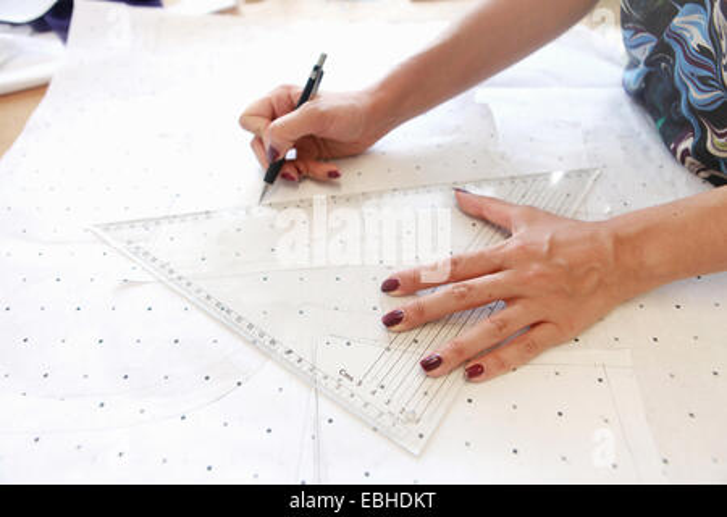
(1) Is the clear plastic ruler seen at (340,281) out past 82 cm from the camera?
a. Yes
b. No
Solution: b.
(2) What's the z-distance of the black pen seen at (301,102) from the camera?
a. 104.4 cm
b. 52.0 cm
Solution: b.
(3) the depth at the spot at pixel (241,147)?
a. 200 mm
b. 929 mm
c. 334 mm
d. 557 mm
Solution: d.
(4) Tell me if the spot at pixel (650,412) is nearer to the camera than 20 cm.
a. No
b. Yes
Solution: a.
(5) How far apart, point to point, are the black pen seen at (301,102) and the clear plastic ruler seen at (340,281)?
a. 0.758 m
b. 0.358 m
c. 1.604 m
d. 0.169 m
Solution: d.
